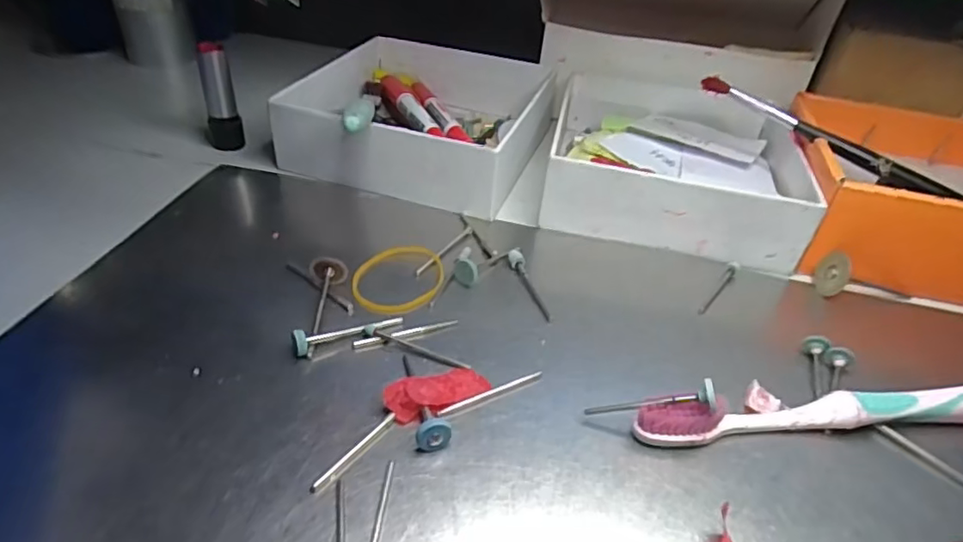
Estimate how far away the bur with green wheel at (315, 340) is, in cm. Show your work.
Endpoints: (291, 336), (402, 322)
True span ~ 4.4 cm
Span in the image = sqrt((402 - 291)**2 + (336 - 322)**2) = 112 px
Focal length ~ 590 px
Depth = focal length * true span / span in the image = 590 * 4.4 / 112 = 23.2 cm
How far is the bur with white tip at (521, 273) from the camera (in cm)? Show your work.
Endpoints: (514, 248), (547, 322)
True span ~ 3.6 cm
Span in the image = sqrt((547 - 514)**2 + (322 - 248)**2) = 81 px
Depth = focal length * true span / span in the image = 590 * 3.6 / 81 = 26.2 cm
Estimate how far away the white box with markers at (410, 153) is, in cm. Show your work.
Endpoints: (270, 97), (530, 158)
True span ~ 16.8 cm
Span in the image = sqrt((530 - 270)**2 + (158 - 97)**2) = 267 px
Depth = focal length * true span / span in the image = 590 * 16.8 / 267 = 37.1 cm
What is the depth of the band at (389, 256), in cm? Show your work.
Endpoints: (351, 279), (445, 279)
True span ~ 4.2 cm
Span in the image = 445 - 351 = 94 px
Depth = focal length * true span / span in the image = 590 * 4.2 / 94 = 26.4 cm
